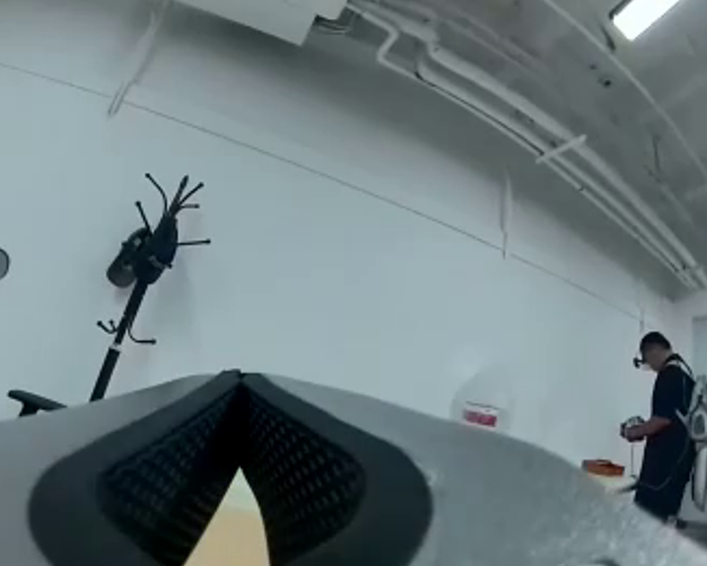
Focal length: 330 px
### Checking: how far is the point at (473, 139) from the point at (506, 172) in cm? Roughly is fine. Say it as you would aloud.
Thirty-five centimetres

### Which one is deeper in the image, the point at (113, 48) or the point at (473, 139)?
The point at (473, 139)

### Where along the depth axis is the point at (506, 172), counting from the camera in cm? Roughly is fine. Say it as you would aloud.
Two hundred forty-three centimetres

